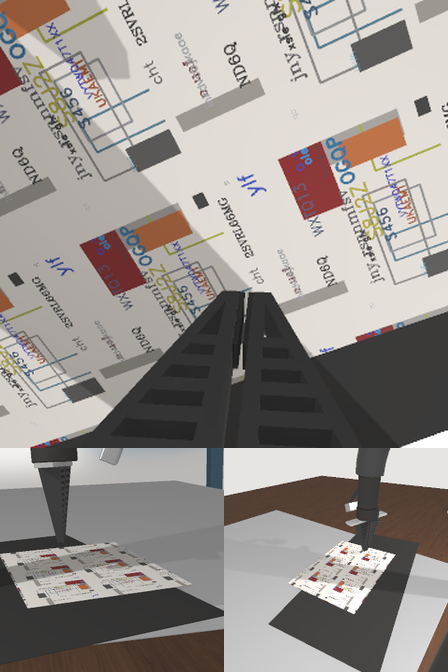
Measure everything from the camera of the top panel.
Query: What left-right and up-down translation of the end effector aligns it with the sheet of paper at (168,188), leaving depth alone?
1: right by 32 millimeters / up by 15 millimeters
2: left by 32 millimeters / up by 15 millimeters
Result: 2: left by 32 millimeters / up by 15 millimeters
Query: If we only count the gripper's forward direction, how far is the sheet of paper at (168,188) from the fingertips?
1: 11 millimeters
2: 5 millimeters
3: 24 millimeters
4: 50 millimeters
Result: 4: 50 millimeters
